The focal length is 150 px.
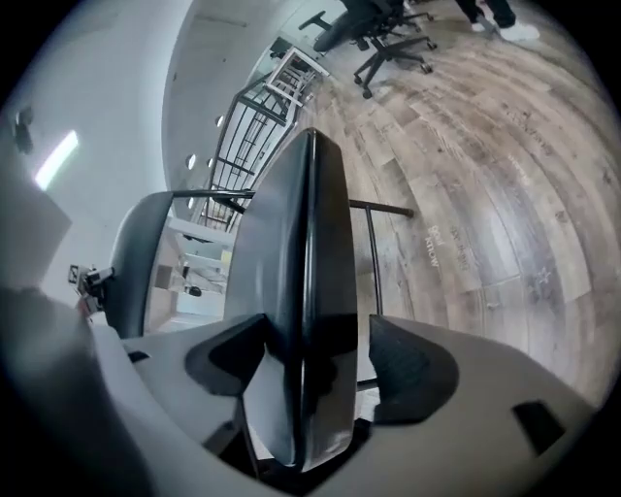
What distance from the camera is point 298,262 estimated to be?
0.106 meters

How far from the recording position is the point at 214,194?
375mm

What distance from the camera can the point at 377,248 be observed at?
0.480m

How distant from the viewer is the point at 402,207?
436 millimetres

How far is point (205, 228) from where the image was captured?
61.6 cm

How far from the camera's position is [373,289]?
46.0 centimetres

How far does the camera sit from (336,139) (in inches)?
33.97
